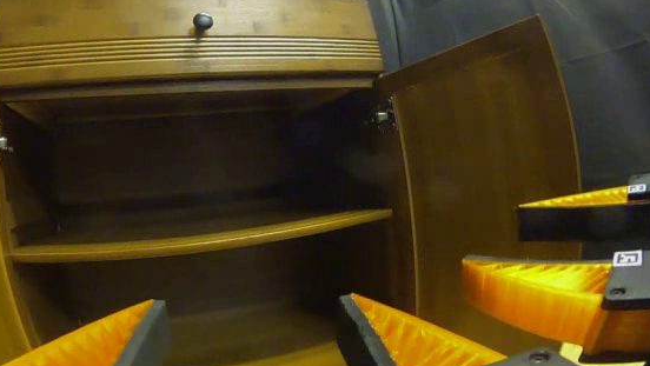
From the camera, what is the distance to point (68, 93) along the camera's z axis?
1.175 ft

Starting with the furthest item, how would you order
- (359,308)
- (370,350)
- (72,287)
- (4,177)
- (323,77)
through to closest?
1. (72,287)
2. (323,77)
3. (4,177)
4. (359,308)
5. (370,350)

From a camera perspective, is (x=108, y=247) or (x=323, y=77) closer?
(x=108, y=247)

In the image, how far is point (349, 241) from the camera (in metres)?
0.701

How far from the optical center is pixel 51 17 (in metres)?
0.336

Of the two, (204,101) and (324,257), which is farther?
(324,257)

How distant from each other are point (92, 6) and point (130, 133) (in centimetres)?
36.2

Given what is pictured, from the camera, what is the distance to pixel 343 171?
686 millimetres

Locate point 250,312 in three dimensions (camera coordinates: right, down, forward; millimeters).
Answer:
(-156, 345, 818)

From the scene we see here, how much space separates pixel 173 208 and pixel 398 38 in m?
1.171

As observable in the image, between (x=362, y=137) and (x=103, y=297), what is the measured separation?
637 millimetres

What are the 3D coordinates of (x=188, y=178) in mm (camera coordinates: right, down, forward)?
(-276, -6, 736)

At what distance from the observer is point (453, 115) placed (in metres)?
0.441

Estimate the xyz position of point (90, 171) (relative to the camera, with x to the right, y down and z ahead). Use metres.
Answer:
(-0.465, -0.012, 0.649)

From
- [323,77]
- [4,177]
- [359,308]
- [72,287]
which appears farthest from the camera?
[72,287]

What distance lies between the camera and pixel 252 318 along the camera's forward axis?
796 mm

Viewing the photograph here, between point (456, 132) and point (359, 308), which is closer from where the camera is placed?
point (359, 308)

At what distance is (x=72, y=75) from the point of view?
35.1 centimetres

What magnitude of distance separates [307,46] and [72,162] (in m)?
0.533

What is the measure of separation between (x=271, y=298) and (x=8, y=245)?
0.608 m

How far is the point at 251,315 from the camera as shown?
0.810m

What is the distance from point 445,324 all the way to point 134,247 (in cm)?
42.2

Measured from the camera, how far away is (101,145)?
655mm
